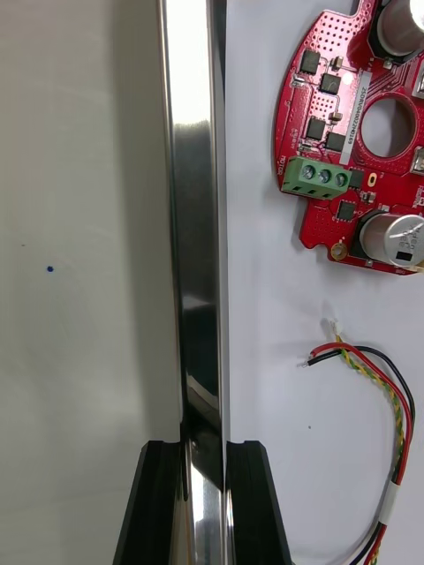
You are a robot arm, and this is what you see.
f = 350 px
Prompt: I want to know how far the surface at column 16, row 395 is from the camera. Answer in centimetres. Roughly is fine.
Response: 11 cm

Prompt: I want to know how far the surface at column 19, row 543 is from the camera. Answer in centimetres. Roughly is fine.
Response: 12 cm

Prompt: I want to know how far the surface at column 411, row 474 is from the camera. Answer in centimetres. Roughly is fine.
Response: 18 cm

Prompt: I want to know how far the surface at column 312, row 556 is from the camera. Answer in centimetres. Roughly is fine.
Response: 17 cm

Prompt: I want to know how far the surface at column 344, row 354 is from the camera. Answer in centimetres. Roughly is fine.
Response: 14 cm

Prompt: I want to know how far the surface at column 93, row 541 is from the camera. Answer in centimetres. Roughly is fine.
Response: 13 cm

